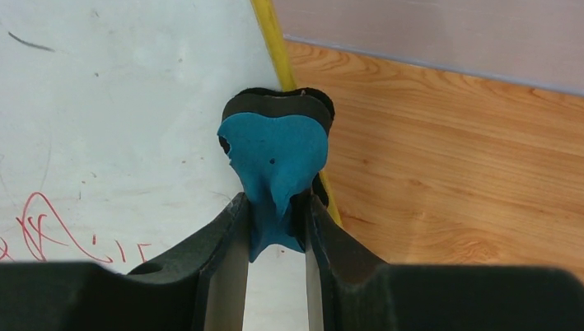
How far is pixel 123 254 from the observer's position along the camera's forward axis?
199mm

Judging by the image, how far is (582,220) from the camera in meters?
0.263

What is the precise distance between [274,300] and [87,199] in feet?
0.445

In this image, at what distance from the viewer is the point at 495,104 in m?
0.290

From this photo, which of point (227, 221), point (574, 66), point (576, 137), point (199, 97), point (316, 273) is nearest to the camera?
point (316, 273)

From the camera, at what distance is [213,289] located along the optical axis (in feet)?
0.239

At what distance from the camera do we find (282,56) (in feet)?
0.419

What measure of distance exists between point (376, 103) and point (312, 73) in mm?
66

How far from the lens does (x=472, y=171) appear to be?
28.5 centimetres

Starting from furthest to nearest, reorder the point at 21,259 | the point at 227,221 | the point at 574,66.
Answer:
1. the point at 574,66
2. the point at 21,259
3. the point at 227,221

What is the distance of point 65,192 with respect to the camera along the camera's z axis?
0.548 ft

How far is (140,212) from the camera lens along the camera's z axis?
0.586ft

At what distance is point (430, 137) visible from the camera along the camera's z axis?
11.67 inches

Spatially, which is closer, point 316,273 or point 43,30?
point 316,273

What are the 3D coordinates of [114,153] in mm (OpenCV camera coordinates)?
(-78, -5, 154)

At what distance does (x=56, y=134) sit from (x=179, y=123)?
0.170ft

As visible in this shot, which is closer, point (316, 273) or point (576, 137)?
point (316, 273)

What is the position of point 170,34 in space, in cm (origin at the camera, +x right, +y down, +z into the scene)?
(-4.2, -4.5, 12.0)

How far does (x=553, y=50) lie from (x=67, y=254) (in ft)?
1.109

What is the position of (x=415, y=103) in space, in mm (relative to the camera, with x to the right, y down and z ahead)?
(107, -54, 304)

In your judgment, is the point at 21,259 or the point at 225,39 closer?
the point at 225,39

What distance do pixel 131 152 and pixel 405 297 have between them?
0.145 metres

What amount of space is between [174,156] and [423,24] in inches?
8.22
